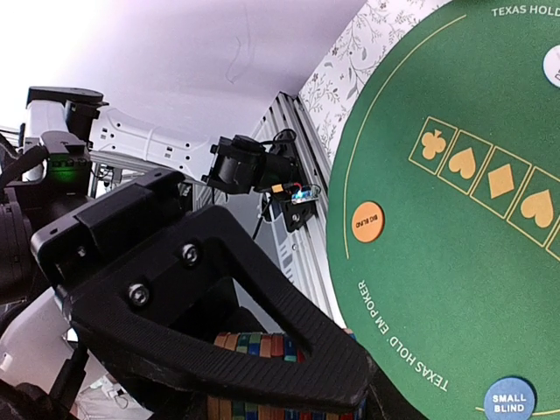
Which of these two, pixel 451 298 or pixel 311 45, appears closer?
pixel 451 298

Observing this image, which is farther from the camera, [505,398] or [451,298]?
[451,298]

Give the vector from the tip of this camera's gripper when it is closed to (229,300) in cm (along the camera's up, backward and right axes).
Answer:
(1.5, -2.2, -2.2)

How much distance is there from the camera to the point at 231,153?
41.4cm

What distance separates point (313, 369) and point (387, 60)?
0.41m

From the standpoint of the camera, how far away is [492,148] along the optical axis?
0.23 meters

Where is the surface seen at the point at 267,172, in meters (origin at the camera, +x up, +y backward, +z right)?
(0.056, -0.467, -0.022)

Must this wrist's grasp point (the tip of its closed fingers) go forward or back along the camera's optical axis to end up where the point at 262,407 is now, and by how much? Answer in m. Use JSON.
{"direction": "back", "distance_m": 0.032}

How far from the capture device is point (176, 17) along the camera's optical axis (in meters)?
0.44

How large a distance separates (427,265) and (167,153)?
36.3 cm

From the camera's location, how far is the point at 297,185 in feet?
1.51

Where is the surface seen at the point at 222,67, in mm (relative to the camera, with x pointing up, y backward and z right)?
(281, -546, -118)

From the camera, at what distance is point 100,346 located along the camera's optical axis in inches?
2.48

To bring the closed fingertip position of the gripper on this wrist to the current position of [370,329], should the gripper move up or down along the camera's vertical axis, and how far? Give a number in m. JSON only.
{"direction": "down", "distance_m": 0.087}

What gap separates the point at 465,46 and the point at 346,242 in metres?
0.28

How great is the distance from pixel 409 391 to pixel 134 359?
29.5 centimetres

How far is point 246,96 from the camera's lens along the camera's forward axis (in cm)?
61.6

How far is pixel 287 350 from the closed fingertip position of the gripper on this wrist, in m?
0.02

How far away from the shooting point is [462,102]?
25.8cm

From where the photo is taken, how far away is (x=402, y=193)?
314 millimetres

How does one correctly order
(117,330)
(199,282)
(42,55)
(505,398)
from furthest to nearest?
(42,55) → (505,398) → (199,282) → (117,330)

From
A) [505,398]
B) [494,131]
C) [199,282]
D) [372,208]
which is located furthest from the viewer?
[372,208]

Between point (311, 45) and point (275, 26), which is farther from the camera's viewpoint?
point (311, 45)

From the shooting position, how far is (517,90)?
0.20 m

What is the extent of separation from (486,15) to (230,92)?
503 millimetres

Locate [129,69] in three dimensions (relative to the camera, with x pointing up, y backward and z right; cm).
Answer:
(27.9, -50.4, -30.6)

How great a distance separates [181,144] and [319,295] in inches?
11.33
